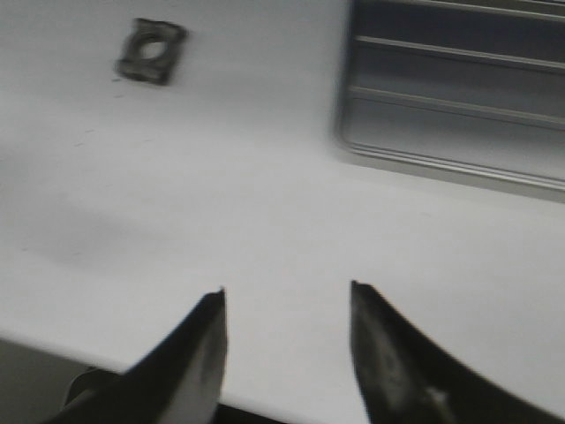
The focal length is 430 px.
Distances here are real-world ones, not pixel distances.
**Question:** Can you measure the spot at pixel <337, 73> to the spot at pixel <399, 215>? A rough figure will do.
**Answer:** 12 centimetres.

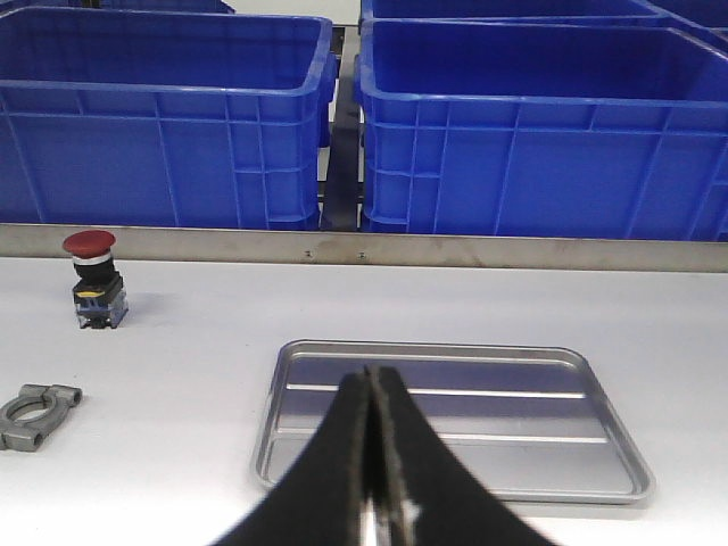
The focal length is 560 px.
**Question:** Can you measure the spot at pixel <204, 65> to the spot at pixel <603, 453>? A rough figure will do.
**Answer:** 70 centimetres.

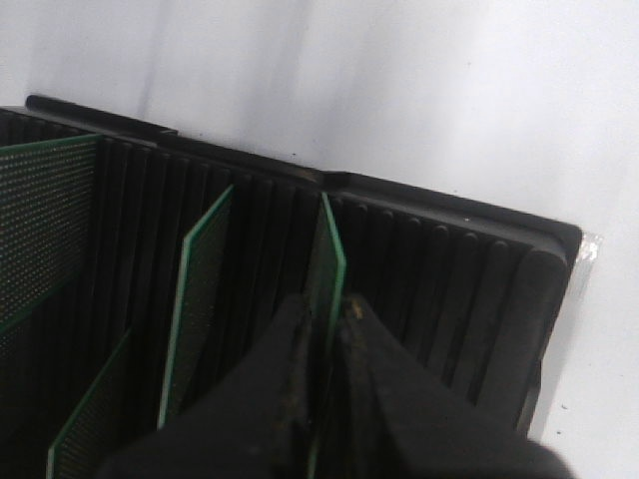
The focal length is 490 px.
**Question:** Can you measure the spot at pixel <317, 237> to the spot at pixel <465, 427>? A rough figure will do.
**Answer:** 11 centimetres.

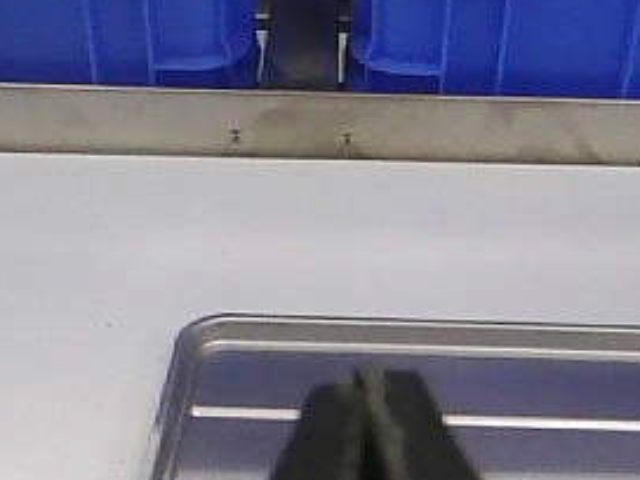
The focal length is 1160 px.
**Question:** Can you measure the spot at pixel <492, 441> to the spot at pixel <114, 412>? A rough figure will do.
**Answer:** 13 centimetres.

